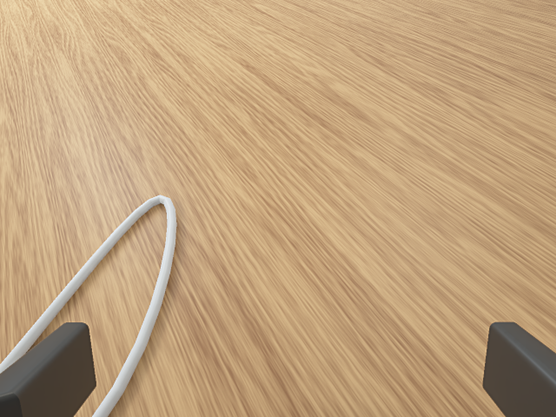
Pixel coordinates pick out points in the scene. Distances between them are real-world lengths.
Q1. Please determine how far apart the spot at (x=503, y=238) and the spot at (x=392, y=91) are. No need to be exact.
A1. about 15 cm

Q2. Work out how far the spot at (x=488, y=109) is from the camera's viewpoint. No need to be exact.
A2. about 26 cm

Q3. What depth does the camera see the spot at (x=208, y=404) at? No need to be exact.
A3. about 14 cm

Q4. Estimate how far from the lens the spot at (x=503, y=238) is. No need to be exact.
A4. about 18 cm

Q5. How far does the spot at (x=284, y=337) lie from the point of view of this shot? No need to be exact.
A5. about 15 cm

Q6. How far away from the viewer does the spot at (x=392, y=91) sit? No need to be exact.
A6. about 29 cm

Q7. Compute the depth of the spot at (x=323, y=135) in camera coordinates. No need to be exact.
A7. about 25 cm

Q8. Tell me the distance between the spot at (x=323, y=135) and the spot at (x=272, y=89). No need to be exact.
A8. about 8 cm

